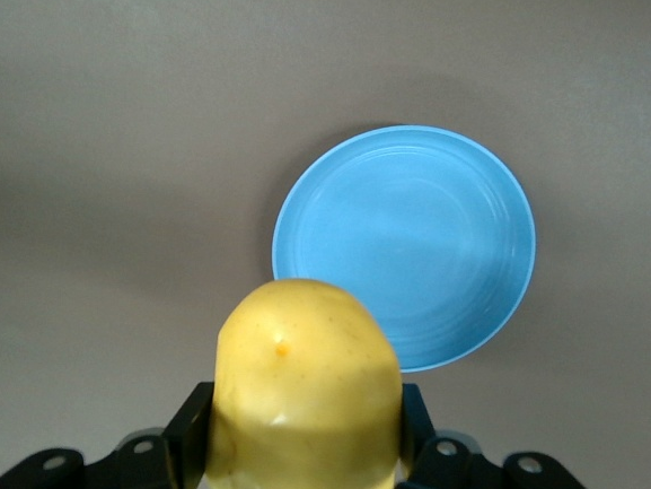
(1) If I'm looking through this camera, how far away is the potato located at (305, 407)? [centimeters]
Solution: 12.3 centimeters
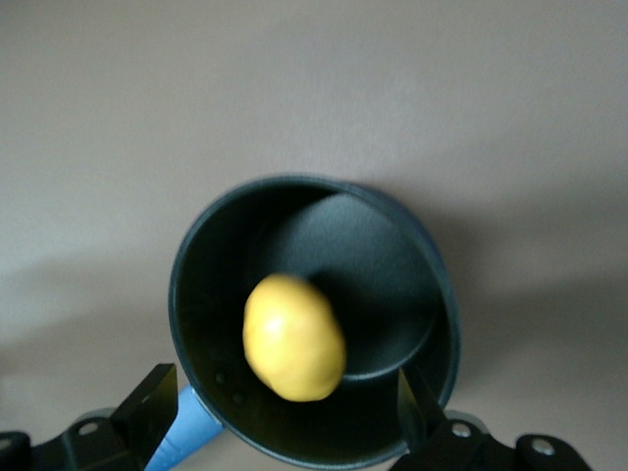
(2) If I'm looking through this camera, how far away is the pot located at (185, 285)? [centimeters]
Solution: 25.5 centimeters
